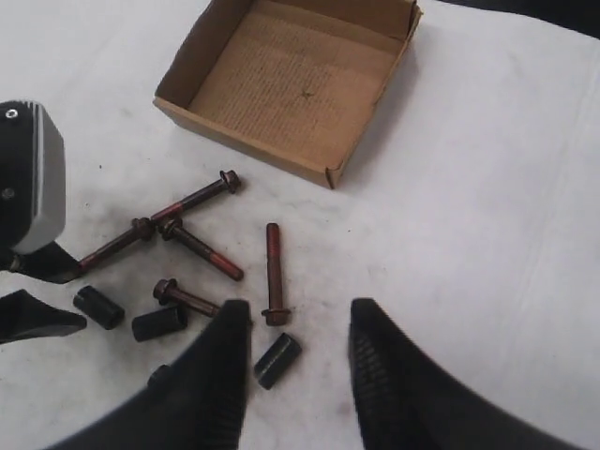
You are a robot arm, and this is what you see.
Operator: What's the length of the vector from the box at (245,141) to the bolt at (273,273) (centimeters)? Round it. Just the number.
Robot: 10
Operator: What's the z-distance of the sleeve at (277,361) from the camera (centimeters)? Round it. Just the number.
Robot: 30
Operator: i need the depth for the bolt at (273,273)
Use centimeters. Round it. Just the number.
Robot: 33
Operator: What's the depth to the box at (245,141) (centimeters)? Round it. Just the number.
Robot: 33
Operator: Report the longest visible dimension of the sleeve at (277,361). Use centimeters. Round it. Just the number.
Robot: 4
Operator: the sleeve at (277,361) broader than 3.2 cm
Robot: no
